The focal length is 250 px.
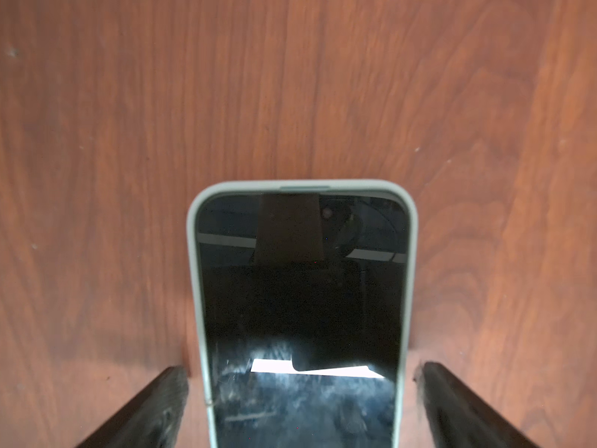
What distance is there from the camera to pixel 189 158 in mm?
89

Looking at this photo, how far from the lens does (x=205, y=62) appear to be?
0.276 ft

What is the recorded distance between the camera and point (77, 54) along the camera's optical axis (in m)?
0.083

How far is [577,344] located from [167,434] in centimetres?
17.1

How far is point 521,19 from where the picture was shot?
0.278 ft

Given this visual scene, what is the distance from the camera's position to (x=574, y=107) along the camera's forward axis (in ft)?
0.296

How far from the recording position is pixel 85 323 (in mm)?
98

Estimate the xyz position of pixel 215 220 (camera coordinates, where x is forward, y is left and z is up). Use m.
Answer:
(0.087, 0.028, 0.001)

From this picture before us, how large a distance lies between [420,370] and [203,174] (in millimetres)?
117

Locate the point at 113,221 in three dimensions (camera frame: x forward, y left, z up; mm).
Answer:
(92, 66, 1)

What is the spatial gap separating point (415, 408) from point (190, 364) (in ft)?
0.326

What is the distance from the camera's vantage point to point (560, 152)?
93 mm

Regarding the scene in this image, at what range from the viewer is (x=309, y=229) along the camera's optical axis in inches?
3.50

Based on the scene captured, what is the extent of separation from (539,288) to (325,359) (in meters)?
0.095

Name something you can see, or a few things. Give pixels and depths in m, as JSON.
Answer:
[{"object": "phone", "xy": [302, 291], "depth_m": 0.093}, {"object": "table", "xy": [70, 155], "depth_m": 0.088}]
